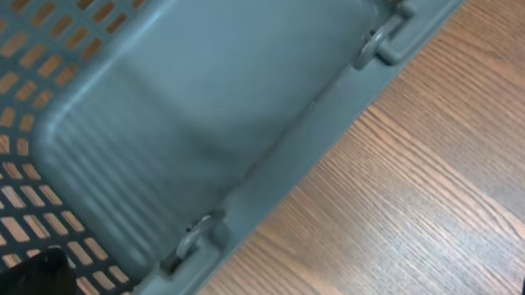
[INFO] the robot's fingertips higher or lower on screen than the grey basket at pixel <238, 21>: lower
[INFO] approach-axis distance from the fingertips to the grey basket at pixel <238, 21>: 37.8 centimetres
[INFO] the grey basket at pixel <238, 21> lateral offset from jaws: 4.4 centimetres to the left
